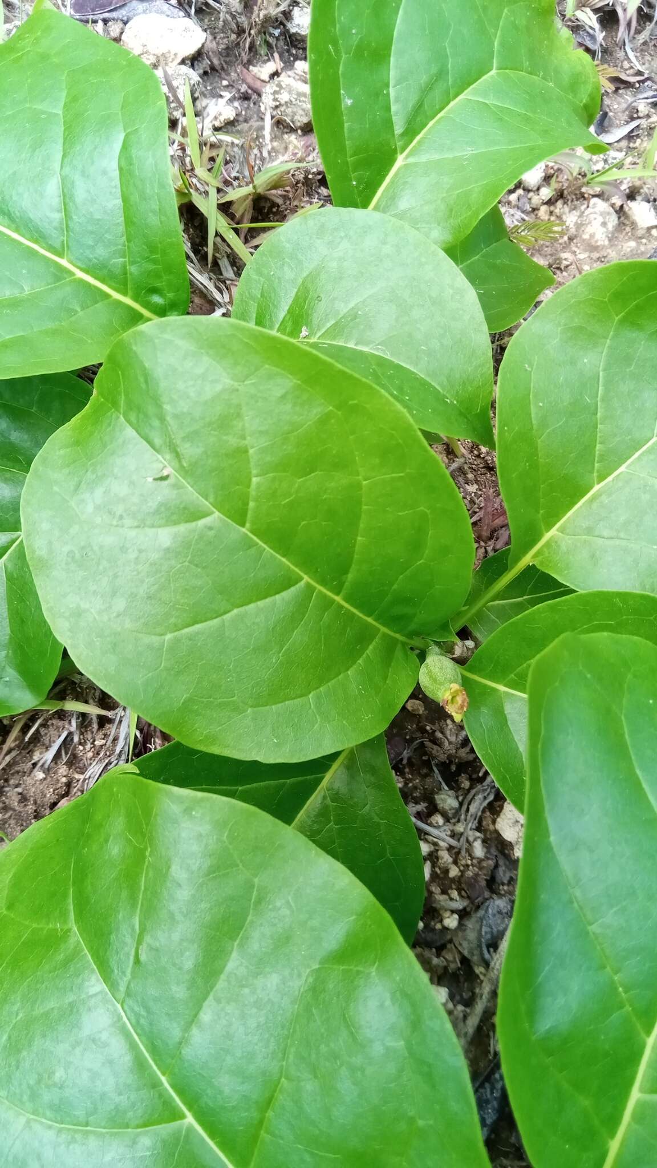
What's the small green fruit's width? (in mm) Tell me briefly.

About 13 millimeters.

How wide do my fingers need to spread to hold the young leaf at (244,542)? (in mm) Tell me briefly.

Somewhere near 114 millimeters.

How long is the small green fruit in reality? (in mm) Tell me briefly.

25 millimeters.

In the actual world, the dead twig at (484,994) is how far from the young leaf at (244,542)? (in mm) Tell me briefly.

I'd say 192 millimeters.

